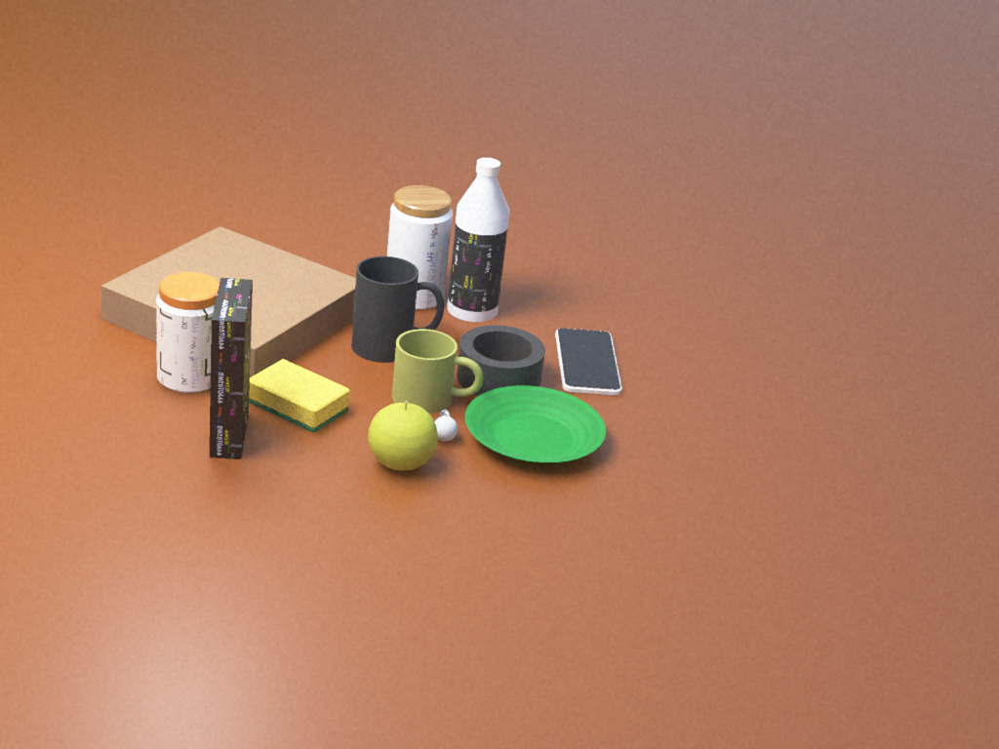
The range from the camera to the bottle @ 479,247 is 207 cm.
Of the jar @ 422,236 and pixel 54,49, the more distant from the viewpoint is pixel 54,49.
The jar @ 422,236 and the mug @ 386,306 are 15 cm apart.
